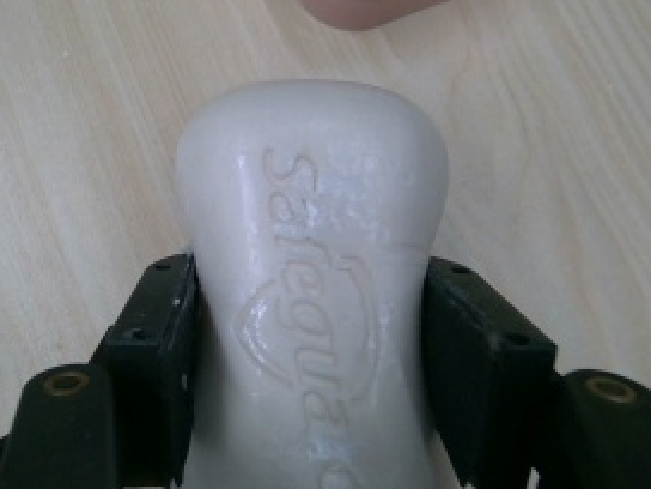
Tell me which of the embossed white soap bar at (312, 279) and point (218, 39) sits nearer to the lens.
The embossed white soap bar at (312, 279), I think.

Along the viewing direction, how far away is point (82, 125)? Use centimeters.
15.8 centimeters.

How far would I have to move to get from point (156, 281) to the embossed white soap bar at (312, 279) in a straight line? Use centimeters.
That's roughly 2.4 centimeters.

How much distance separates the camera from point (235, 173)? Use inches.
About 2.9 inches from the camera.

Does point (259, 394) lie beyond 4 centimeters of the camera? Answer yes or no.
Yes

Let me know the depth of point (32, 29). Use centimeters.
It's about 16.1 centimeters away.

